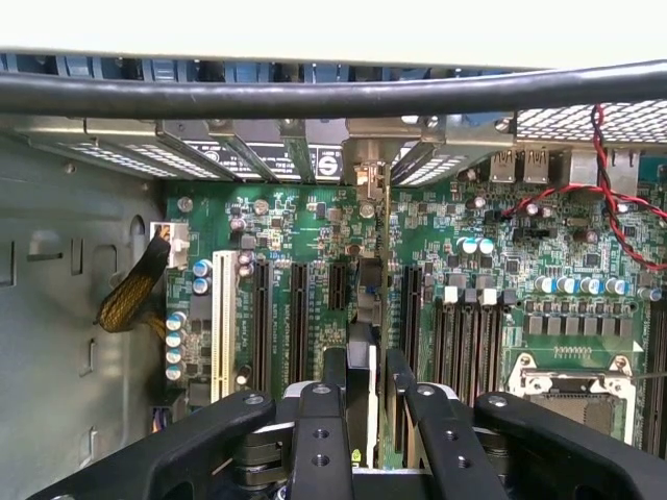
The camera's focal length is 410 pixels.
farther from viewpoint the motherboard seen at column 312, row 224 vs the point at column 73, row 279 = motherboard seen at column 312, row 224
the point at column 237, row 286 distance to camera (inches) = 8.8
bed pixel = not in this picture
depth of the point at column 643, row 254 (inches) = 9.0
